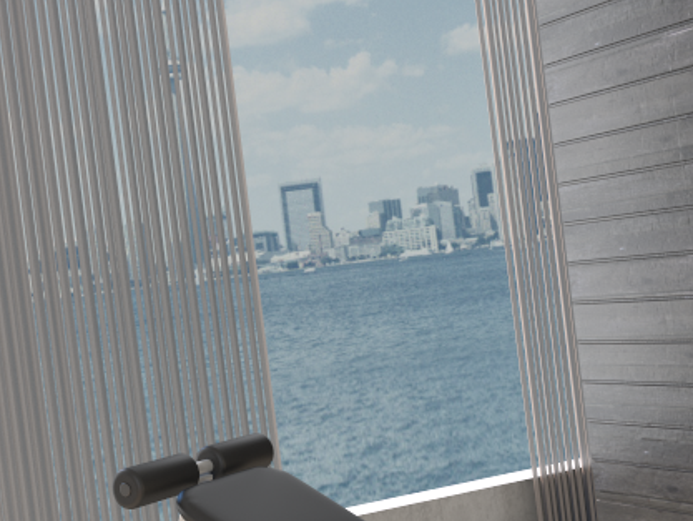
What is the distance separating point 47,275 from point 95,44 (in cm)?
72

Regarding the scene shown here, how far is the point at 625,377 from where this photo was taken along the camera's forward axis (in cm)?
444

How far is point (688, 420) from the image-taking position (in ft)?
13.7

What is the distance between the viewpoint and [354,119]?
34.0 meters

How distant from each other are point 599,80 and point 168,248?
141cm

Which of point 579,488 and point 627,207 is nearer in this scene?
point 627,207

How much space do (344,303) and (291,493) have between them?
1220 inches

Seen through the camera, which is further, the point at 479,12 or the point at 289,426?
the point at 289,426

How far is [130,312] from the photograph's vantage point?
4555 millimetres

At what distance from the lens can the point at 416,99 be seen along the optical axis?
33.9 m

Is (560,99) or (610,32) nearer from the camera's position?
(610,32)

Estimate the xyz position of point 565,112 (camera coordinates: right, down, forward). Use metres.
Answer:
(0.69, -0.46, 4.58)

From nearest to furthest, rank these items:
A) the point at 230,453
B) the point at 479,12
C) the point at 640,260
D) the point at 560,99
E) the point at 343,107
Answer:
the point at 230,453 → the point at 640,260 → the point at 560,99 → the point at 479,12 → the point at 343,107

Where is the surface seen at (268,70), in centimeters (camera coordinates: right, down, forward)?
(-178, -435, 3418)

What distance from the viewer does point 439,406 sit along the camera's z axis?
3389cm

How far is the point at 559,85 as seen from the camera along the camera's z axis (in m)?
4.60

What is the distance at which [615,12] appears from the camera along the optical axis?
169 inches

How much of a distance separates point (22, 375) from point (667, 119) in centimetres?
202

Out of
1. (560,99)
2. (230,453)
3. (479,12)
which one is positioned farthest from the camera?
(479,12)

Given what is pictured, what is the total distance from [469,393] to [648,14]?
29993mm

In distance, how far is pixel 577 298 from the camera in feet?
15.2

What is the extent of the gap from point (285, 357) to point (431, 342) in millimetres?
3395

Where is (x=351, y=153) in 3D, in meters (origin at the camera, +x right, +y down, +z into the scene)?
(0.13, -2.45, 34.04)
